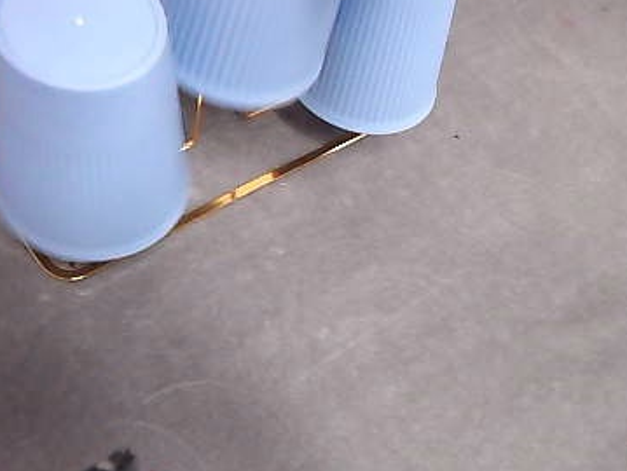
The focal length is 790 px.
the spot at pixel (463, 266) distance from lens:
0.43 metres
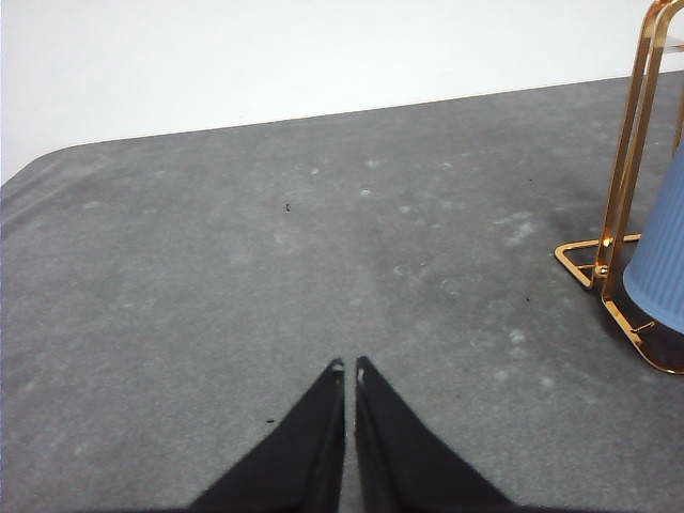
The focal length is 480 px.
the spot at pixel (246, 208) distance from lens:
0.47 metres
